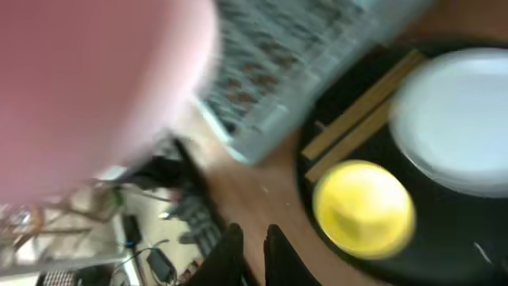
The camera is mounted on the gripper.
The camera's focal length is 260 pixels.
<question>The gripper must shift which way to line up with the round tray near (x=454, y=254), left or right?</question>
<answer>Right.</answer>
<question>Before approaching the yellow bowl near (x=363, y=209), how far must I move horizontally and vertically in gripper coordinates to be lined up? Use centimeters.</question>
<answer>Right 16.5 centimeters, then down 17.8 centimeters.</answer>
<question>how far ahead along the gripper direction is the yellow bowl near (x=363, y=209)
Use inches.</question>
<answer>About 9.3 inches.</answer>
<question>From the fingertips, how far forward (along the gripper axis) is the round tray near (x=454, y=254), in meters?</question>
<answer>About 0.165 meters.</answer>
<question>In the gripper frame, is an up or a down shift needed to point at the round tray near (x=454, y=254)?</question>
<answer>Down.</answer>
